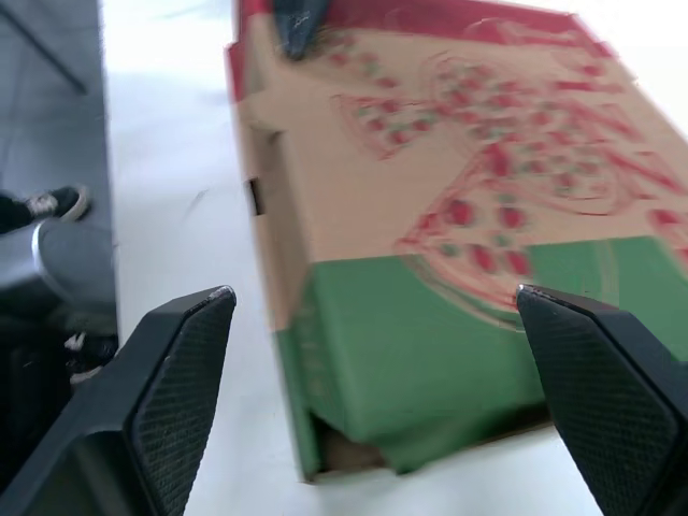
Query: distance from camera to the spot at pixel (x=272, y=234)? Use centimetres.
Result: 16.1 cm
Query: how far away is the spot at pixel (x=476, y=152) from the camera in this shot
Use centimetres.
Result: 16.6 cm
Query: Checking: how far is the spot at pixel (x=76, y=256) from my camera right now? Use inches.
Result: 13.9 in
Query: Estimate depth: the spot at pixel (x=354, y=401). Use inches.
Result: 4.0 in
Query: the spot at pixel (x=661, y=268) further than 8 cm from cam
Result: yes
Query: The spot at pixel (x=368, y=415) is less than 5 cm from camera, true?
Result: no
